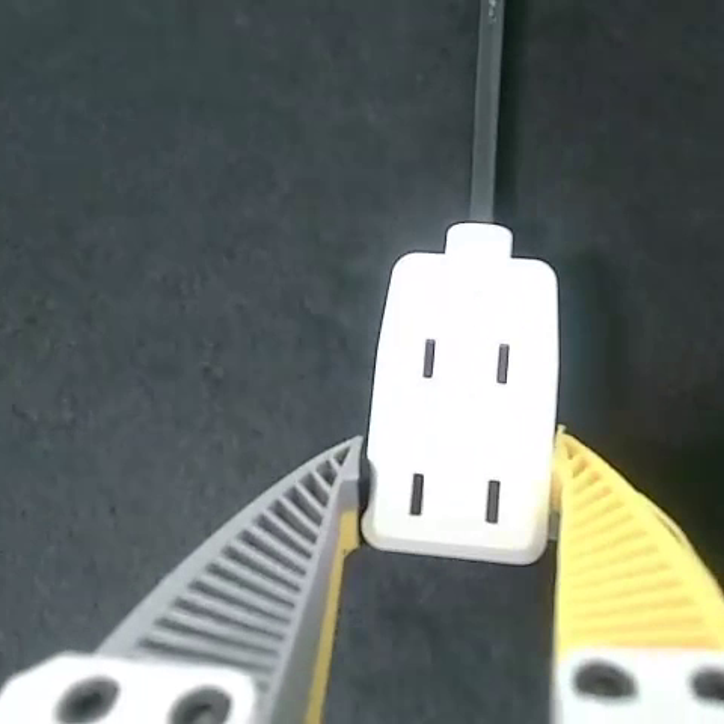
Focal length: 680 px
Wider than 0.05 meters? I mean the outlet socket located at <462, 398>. no
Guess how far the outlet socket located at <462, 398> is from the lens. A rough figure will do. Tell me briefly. The outlet socket located at <462, 398> appears at a camera distance of 0.10 meters.
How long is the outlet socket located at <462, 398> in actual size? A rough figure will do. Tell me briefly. The maximum extent of the outlet socket located at <462, 398> is roughly 0.05 meters.
